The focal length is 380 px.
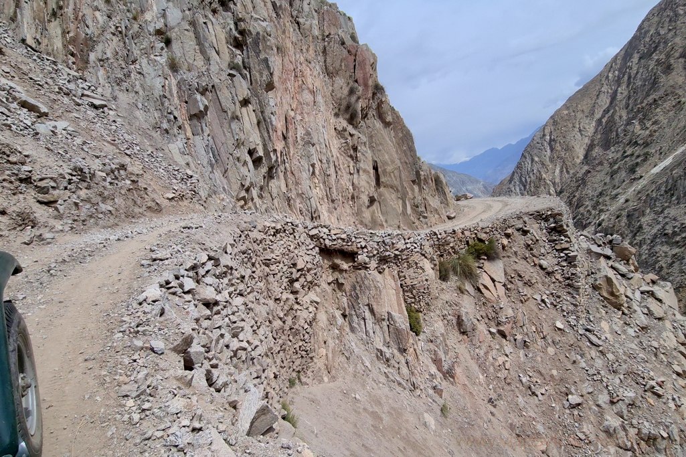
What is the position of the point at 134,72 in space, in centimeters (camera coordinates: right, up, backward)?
(-831, 620, -1512)

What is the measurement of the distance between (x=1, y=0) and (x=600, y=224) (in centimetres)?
4544

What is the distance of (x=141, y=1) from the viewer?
1631cm

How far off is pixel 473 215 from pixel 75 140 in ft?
68.8

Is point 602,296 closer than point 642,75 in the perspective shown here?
Yes

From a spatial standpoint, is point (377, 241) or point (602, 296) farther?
point (602, 296)

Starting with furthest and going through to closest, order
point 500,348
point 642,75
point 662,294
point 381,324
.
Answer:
point 642,75
point 662,294
point 500,348
point 381,324

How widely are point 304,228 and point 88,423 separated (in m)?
8.34

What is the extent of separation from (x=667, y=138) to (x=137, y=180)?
50505 millimetres

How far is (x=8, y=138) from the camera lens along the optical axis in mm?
9766

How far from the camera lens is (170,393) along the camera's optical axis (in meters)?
4.60

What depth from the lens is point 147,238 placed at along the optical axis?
883 cm

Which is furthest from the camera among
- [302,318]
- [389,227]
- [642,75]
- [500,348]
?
[642,75]

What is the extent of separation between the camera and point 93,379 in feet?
15.2

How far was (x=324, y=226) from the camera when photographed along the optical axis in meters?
12.7

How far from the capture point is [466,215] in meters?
25.6

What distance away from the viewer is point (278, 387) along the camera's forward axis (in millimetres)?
8273

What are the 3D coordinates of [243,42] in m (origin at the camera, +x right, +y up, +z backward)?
(-4.82, 9.06, -18.52)

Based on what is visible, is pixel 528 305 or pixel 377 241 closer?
pixel 377 241

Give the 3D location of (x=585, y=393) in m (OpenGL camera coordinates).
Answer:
(8.97, -6.08, -14.04)

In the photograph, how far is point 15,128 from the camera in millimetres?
10125

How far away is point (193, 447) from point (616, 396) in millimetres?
15771

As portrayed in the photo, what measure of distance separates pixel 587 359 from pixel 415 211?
13.8 m
